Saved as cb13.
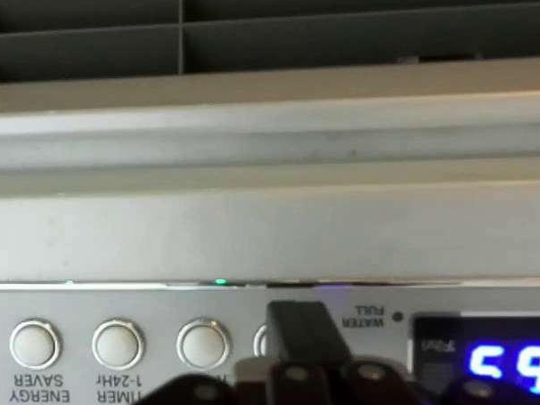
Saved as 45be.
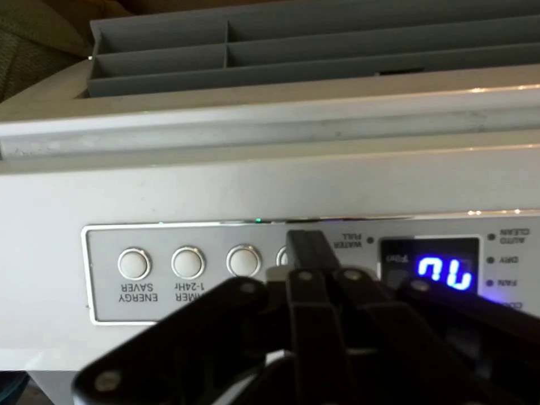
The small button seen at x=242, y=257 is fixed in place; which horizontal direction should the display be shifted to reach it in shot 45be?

left

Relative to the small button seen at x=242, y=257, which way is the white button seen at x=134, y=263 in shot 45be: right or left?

left

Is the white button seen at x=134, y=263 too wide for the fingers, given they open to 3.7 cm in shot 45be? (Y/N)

N

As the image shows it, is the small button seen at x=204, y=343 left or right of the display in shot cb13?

left

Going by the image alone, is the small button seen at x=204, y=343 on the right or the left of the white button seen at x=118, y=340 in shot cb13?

right

